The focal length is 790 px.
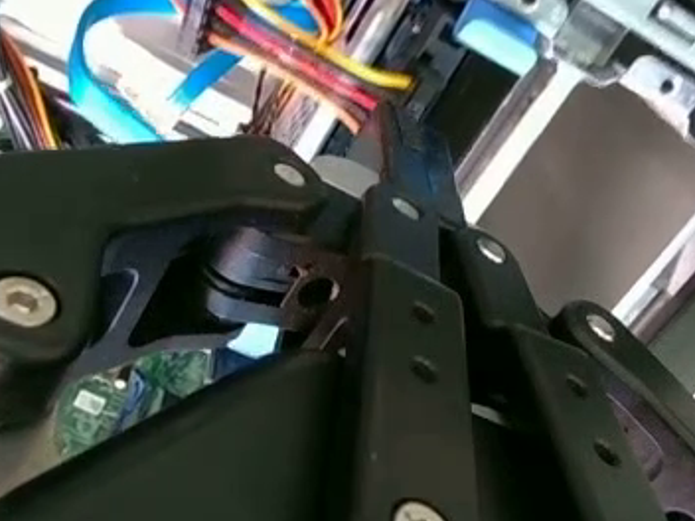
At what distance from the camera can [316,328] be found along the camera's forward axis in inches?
4.28

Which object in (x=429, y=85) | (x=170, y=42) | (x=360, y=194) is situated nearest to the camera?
(x=360, y=194)

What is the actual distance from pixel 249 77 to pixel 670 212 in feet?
0.54

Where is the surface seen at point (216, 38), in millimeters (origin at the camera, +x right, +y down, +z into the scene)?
(-27, -46, 161)

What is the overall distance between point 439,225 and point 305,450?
0.06 meters

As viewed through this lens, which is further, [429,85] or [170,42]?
[170,42]

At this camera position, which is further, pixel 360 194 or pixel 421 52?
pixel 421 52

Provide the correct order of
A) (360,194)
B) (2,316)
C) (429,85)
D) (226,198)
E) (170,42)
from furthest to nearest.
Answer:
(170,42) > (429,85) > (360,194) > (226,198) > (2,316)

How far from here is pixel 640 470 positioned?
0.292ft

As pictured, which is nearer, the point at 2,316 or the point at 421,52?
the point at 2,316

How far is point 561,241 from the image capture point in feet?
0.84

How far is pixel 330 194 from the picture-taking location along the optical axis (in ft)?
0.42

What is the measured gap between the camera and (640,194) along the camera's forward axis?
0.22m

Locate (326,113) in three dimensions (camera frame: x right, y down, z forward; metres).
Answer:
(-0.005, -0.033, 0.172)

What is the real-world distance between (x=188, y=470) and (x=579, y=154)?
22.5 cm

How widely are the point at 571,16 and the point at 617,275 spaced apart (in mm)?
90

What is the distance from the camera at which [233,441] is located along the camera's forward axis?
0.250ft

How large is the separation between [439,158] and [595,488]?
8.3 centimetres

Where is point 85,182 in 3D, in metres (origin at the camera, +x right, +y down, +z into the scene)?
(-0.031, -0.009, 0.091)

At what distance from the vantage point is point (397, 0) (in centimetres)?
16.5

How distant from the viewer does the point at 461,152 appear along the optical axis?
17.3 cm

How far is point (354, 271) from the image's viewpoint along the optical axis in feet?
0.35
